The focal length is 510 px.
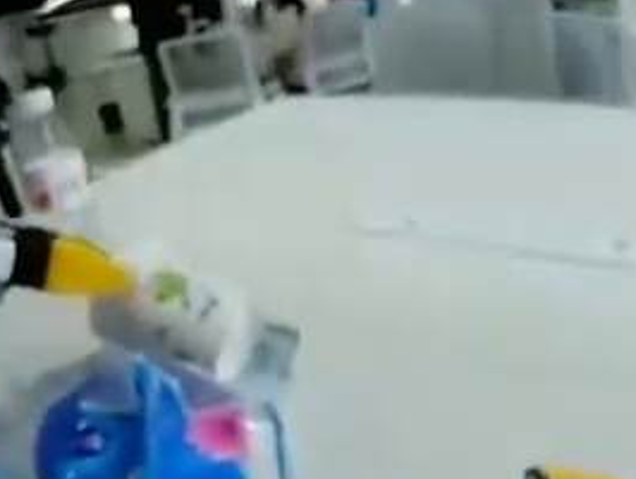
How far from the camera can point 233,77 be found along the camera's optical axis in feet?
8.181

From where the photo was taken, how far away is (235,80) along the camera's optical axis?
249.7 centimetres

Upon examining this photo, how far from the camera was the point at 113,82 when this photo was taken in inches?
170.93

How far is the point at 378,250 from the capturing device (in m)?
0.428

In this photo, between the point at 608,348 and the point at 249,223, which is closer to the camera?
the point at 608,348

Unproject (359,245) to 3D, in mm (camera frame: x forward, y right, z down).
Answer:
(442, 37, 5)

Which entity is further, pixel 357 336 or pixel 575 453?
pixel 357 336

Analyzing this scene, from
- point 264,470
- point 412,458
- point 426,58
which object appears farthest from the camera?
point 426,58

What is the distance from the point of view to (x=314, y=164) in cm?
66.2

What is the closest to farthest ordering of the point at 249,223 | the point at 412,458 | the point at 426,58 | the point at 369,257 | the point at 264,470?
the point at 264,470 → the point at 412,458 → the point at 369,257 → the point at 249,223 → the point at 426,58

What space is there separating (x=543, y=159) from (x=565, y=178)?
7.1cm

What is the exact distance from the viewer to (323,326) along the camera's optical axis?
0.339 metres

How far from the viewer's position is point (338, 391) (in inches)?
11.06

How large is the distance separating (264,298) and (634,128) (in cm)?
68.6

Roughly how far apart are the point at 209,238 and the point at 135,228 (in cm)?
10.8

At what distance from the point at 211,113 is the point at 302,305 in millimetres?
2390

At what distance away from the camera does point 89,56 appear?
4.643 meters

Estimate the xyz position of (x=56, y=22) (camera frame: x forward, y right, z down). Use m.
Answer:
(4.468, -2.652, -2.325)

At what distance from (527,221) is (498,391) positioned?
230mm

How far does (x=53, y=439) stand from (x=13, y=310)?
0.215 meters

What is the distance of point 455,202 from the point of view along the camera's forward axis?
0.501 metres

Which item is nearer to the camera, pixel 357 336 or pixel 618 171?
pixel 357 336

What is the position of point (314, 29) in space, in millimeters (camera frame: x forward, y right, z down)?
(2802, 13, -1219)
